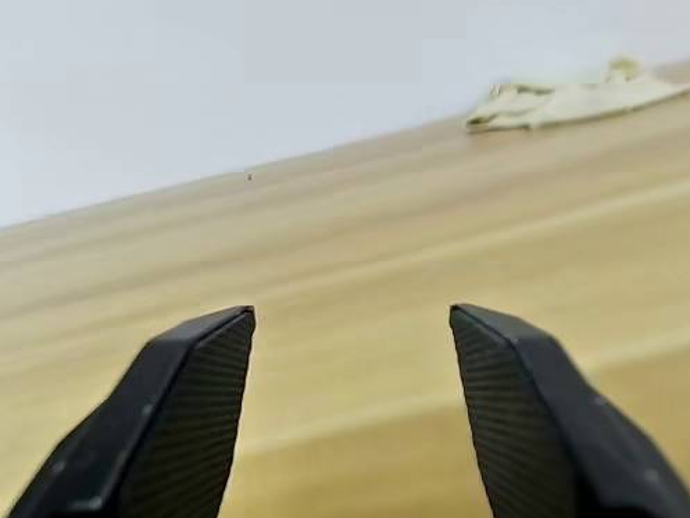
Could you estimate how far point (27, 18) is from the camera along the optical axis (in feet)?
1.69

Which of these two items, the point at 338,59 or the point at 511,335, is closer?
the point at 511,335

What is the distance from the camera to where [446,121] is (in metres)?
0.61

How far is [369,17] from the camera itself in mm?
545

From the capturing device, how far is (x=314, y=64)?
0.57 meters

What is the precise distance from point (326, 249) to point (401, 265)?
0.228 ft

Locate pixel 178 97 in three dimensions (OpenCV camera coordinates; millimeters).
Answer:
(-227, -219, 576)

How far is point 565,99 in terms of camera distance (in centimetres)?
52.6

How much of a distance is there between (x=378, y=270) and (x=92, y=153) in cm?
52.4

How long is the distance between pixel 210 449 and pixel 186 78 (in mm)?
595

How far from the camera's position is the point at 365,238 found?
31.2 cm

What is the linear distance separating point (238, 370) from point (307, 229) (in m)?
0.27

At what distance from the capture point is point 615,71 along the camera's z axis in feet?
1.85

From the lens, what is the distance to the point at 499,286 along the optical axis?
0.22 meters

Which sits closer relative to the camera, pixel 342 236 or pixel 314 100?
pixel 342 236

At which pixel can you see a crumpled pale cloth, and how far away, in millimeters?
[571,96], 529 millimeters

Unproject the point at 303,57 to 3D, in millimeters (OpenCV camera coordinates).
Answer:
(-56, -270, 569)

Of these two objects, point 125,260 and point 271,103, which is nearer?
point 125,260
